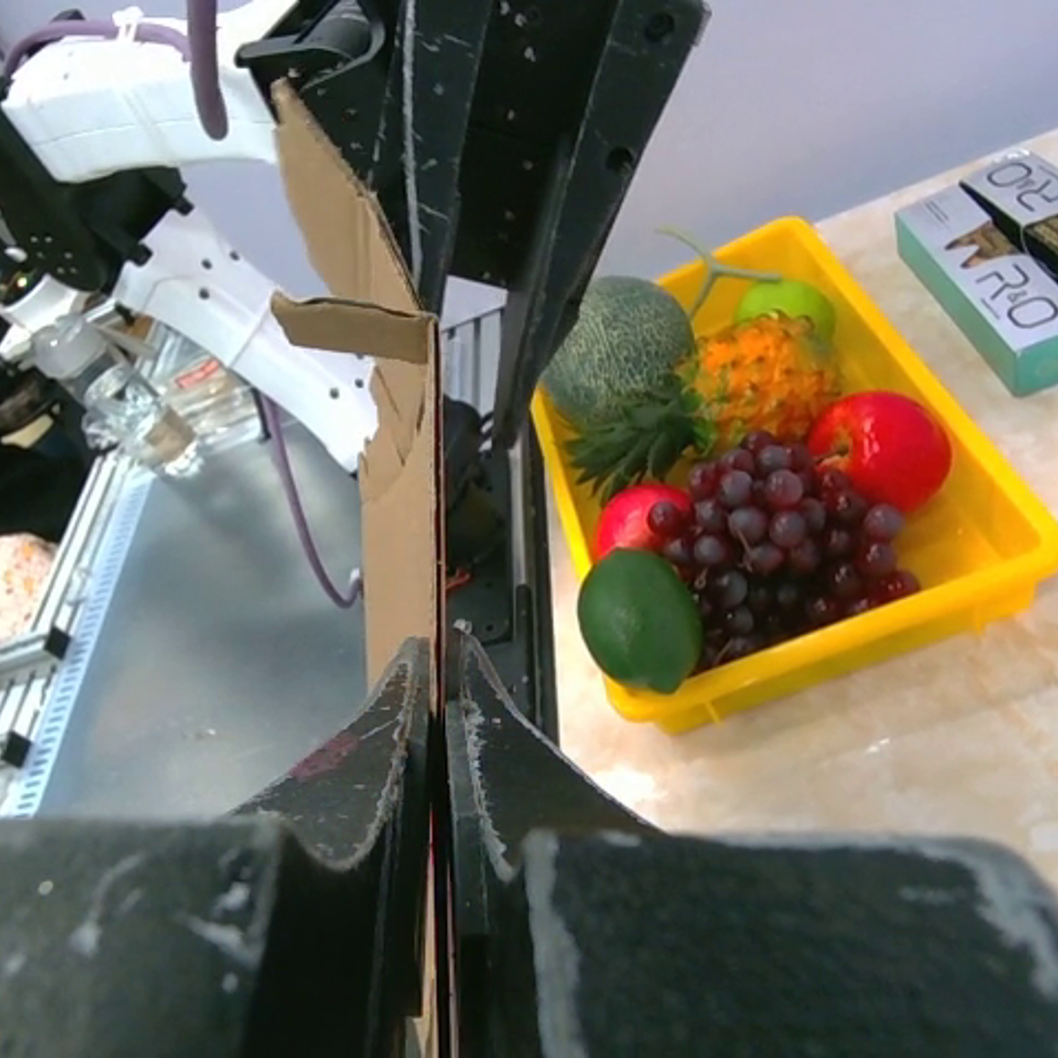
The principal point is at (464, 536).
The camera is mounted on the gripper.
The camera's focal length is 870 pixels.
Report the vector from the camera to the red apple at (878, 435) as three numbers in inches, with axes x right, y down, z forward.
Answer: (9.3, -2.3, 19.3)
